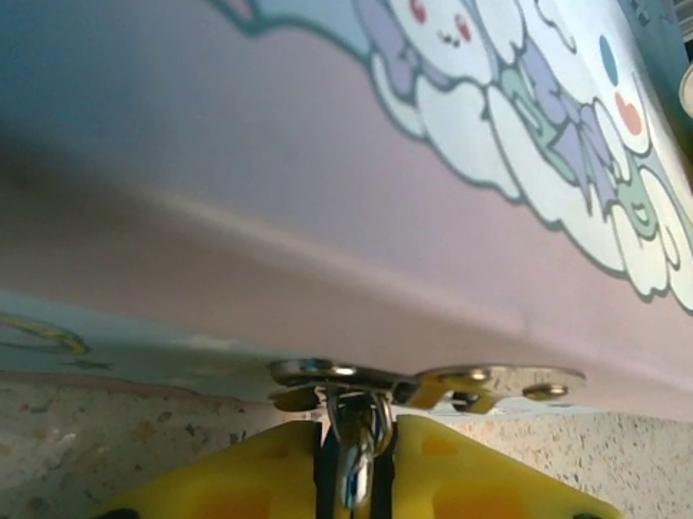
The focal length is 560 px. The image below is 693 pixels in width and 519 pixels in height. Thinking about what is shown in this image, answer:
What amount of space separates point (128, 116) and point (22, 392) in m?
0.073

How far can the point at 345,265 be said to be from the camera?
0.101 feet

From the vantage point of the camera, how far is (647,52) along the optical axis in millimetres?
91

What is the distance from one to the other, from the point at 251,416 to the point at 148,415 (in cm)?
2.1

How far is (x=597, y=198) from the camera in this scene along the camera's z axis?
0.185 feet

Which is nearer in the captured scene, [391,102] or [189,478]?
[391,102]

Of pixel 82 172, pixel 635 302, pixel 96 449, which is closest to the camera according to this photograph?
pixel 82 172

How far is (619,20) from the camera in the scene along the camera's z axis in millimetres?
81

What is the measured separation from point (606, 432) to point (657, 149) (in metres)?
0.176

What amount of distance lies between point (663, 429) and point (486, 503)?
24.8 centimetres

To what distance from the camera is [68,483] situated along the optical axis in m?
0.083

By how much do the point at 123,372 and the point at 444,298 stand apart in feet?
0.163

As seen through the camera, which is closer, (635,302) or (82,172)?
(82,172)

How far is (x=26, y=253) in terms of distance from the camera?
3.1cm

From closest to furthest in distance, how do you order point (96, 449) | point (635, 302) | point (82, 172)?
point (82, 172) < point (635, 302) < point (96, 449)

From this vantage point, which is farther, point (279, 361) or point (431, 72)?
point (279, 361)

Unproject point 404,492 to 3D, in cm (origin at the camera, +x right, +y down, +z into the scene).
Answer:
(0.7, 2.8, 6.8)

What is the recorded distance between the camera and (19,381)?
80mm

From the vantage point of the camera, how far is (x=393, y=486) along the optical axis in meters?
0.071

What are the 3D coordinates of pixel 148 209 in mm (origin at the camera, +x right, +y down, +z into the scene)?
(-9, -2, 26)

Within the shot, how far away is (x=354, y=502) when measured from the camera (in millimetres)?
68

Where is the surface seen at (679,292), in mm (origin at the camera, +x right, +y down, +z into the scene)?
(42, 4, 70)
